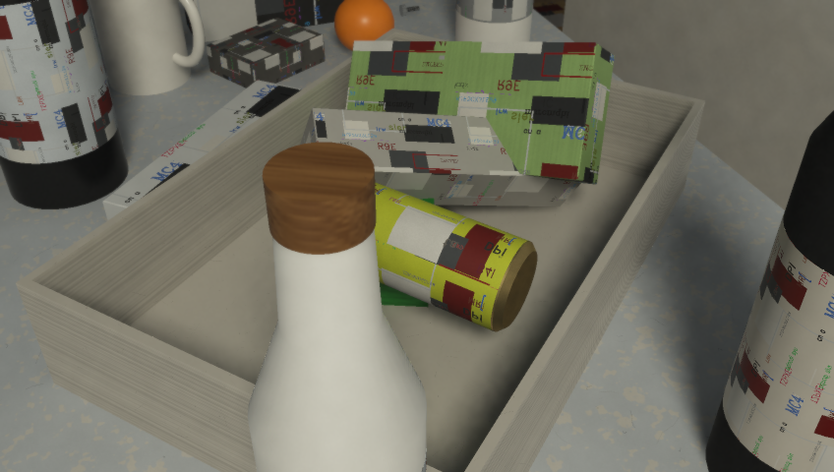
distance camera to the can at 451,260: 43.3cm
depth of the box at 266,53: 75.6cm
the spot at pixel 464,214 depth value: 59.6cm
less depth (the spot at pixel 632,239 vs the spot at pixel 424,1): the spot at pixel 632,239
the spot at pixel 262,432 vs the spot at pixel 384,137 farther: the spot at pixel 384,137
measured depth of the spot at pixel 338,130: 51.5cm
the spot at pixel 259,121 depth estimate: 55.9cm
